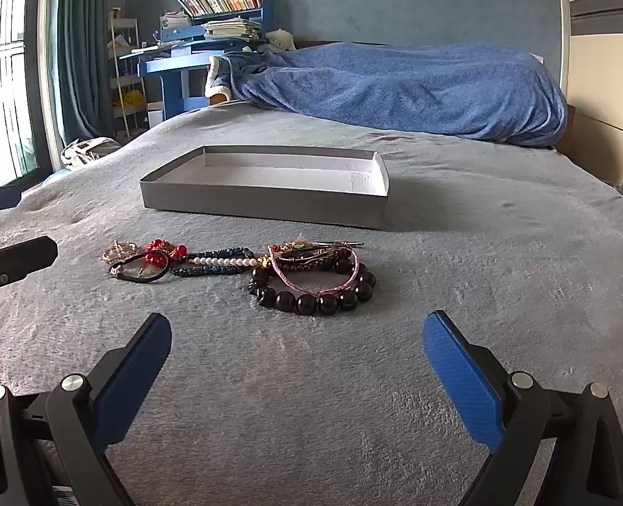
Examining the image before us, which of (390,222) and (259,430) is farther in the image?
(390,222)

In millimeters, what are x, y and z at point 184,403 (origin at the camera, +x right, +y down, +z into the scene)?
(-66, 82, 145)

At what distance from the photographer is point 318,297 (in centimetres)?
22.0

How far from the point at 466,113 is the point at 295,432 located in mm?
1066

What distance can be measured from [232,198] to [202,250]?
0.246 feet

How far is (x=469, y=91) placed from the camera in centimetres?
88.7

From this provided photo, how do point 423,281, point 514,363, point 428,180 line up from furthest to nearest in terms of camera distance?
point 428,180 → point 423,281 → point 514,363

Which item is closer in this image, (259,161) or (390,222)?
(390,222)

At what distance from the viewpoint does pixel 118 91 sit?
1738 millimetres

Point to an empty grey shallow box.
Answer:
(268, 184)

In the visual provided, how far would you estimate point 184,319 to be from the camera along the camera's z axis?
0.201m

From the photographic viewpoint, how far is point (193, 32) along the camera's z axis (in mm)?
1504

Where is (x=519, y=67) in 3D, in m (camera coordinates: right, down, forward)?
(0.767, -0.643, 0.798)

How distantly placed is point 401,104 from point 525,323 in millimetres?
954

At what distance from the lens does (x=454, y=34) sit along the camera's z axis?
1.372m

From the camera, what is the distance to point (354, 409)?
0.492 feet

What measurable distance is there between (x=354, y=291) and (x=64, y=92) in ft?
7.070

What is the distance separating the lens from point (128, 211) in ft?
1.154

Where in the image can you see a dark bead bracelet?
(316, 300)

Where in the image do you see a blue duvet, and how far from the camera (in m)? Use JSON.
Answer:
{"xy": [400, 92], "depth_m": 0.959}
